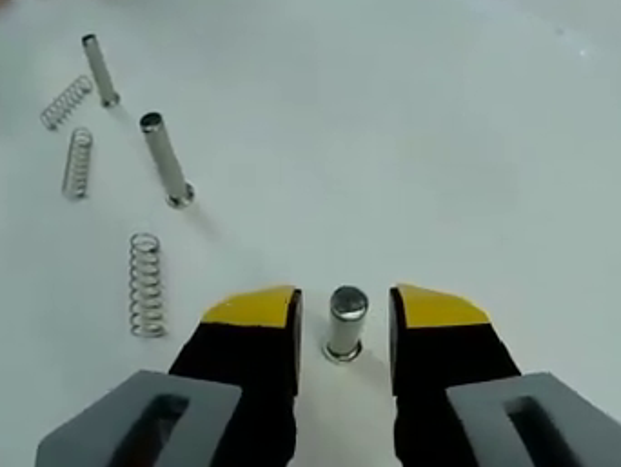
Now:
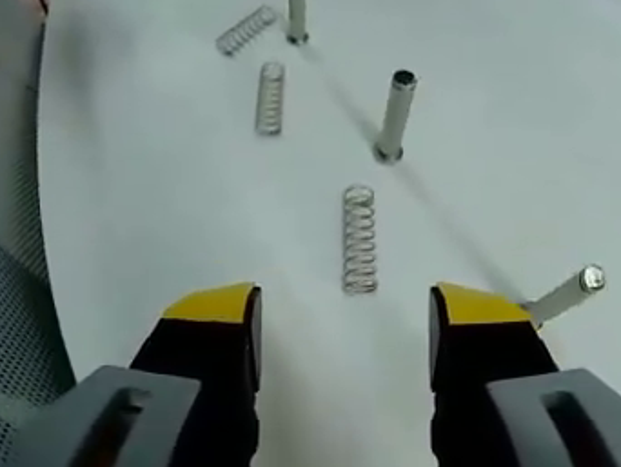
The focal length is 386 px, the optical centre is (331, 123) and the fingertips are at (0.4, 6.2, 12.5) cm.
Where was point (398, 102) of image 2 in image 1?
[156, 145]
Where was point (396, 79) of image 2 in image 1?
[144, 122]
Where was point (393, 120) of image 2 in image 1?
[163, 163]
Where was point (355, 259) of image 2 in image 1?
[142, 306]
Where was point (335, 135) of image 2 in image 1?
[136, 187]
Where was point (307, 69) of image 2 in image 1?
[116, 129]
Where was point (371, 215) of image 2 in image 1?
[157, 261]
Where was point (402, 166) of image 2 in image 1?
[194, 206]
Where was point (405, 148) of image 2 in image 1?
[197, 188]
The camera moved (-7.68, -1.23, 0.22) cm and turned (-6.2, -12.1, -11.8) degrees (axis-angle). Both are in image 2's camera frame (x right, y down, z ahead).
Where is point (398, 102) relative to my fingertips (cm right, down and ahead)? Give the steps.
Match in image 1: (156, 145)
Lens distortion: too large to triangulate
Depth by eye ~ 17.9 cm
Right of the camera = (x - centre x) * depth / focal length = (398 - 331) * 17.9 / 386 = 3.1 cm
Down from the camera = (y - centre y) * depth / focal length = (102 - 123) * 17.9 / 386 = -1.0 cm
Offset = (right, down, depth) - fingertips = (3.1, -1.0, 17.9) - (0.4, 6.2, 12.5) = (2.7, -7.2, 5.4) cm
Between the fingers? no
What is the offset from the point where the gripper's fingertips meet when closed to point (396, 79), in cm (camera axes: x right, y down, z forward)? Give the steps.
Match in image 1: (144, 122)
Lens distortion: too large to triangulate
Depth by eye ~ 17.4 cm
Right of the camera = (x - centre x) * depth / focal length = (396 - 331) * 17.4 / 386 = 2.9 cm
Down from the camera = (y - centre y) * depth / focal length = (79 - 123) * 17.4 / 386 = -2.0 cm
Offset = (right, down, depth) - fingertips = (2.9, -2.0, 17.4) - (0.4, 6.2, 12.5) = (2.5, -8.2, 4.9) cm
Between the fingers? no
